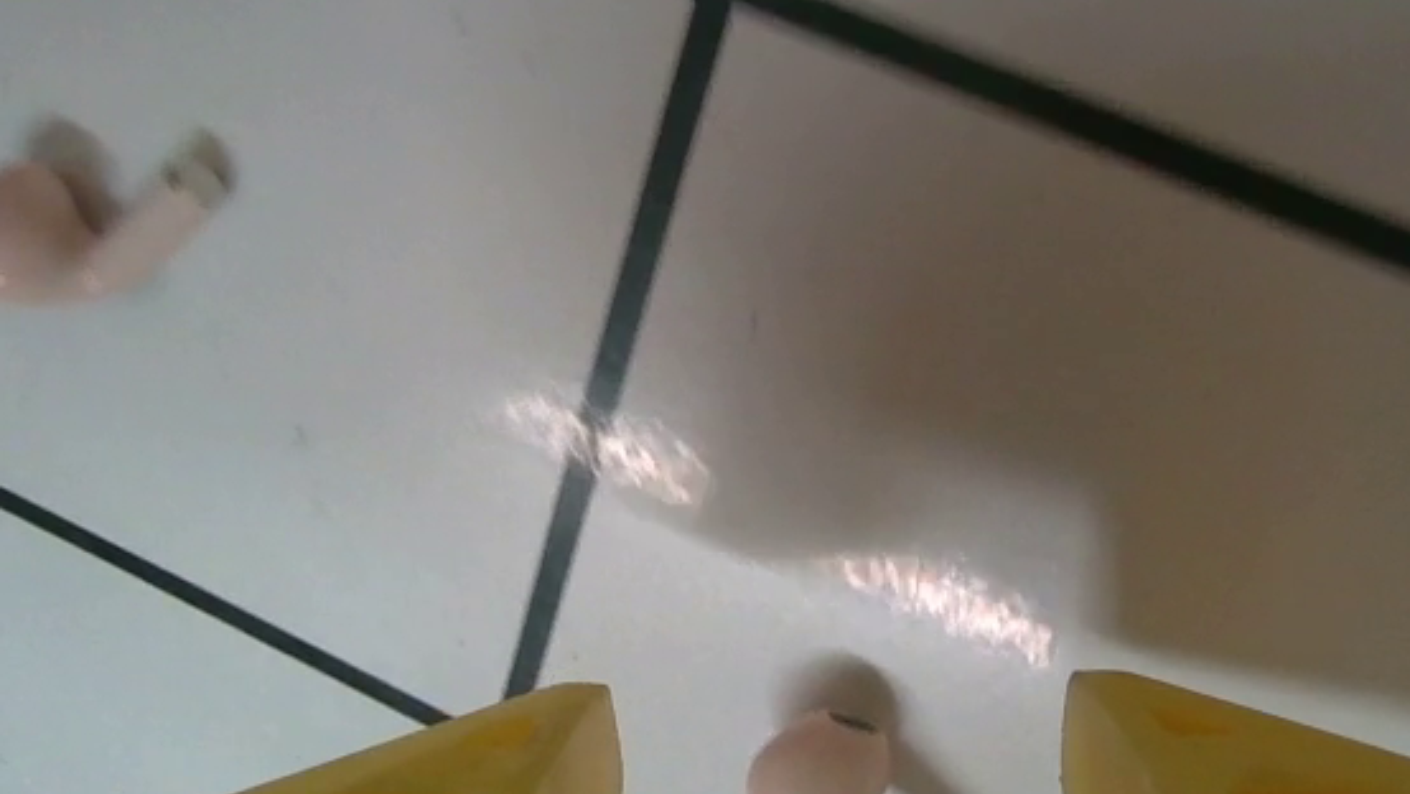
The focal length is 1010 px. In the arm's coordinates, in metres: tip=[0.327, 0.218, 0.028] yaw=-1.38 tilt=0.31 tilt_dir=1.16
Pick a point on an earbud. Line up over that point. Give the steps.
Earbud: pixel (818, 782)
Where the gripper would land: (875, 631)
Gap right in the image ≈ -0.005 m
Gap up in the image ≈ -0.014 m
Image right, in the arm's axes = (cos(yaw), sin(yaw)) = (cos(-1.38), sin(-1.38)) = (0.190, -0.982)
Image up, in the arm's axes = (-sin(yaw), cos(yaw)) = (0.982, 0.190)
Move = gap right * image right + gap up * image up = -0.005 * (0.190, -0.982) + (-0.014) * (0.982, 0.190) = (-0.015, 0.002) m
Target = tip + move = (0.327, 0.218) + (-0.015, 0.002) = (0.312, 0.220) m
Distance to move = sqrt((-0.015)^2 + 0.002^2) = 0.015 m
Lined up already (within 0.02 m)? 0.015 < 0.02, so yes
